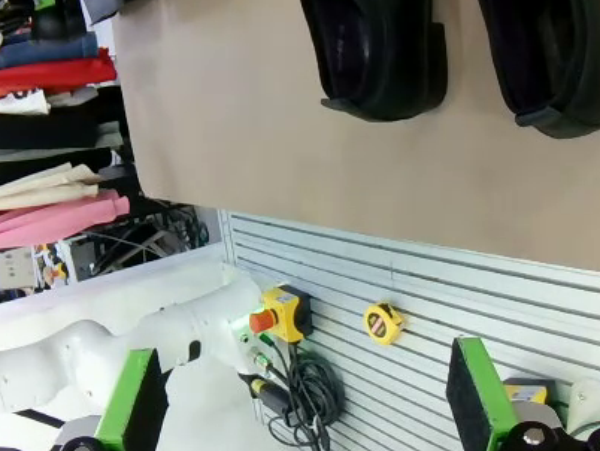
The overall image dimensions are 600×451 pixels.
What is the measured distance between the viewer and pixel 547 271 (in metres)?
0.55

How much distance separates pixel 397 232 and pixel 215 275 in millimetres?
1766

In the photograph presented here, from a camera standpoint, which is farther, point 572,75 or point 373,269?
point 373,269

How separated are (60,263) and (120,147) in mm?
1696

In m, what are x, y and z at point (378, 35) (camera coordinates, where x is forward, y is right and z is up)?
(0.377, 0.057, 0.138)

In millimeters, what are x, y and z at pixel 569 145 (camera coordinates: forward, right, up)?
(356, 194, 56)

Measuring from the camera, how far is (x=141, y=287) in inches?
80.73

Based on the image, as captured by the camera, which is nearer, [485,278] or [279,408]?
[485,278]

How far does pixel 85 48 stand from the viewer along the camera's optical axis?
178.3 centimetres

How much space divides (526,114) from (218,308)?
0.82m

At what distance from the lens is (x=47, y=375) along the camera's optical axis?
2.756 ft

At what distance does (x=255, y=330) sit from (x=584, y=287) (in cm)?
57.0

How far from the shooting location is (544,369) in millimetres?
576

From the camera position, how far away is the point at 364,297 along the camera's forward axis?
0.83 m

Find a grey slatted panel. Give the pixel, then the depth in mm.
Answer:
(491,309), 624 mm

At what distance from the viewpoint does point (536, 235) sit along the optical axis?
0.40m

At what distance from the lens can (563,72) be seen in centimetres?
30.5

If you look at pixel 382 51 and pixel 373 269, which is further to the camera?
pixel 373 269
